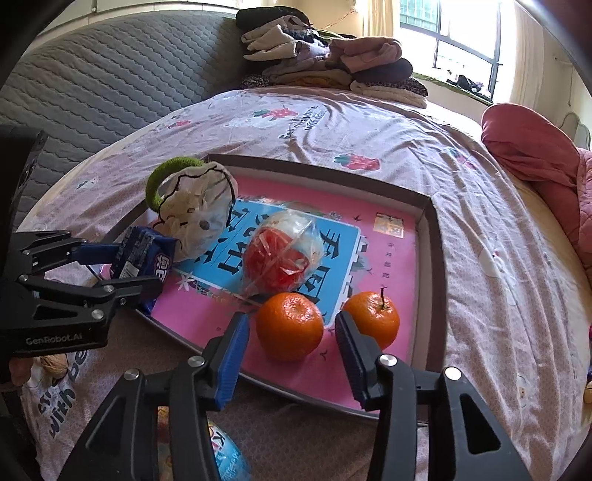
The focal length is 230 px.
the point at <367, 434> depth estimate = 4.0 in
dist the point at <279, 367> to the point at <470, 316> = 6.4 in
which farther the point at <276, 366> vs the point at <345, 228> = the point at <345, 228>
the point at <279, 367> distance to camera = 5.2 in
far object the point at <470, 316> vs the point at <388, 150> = the point at <388, 150>
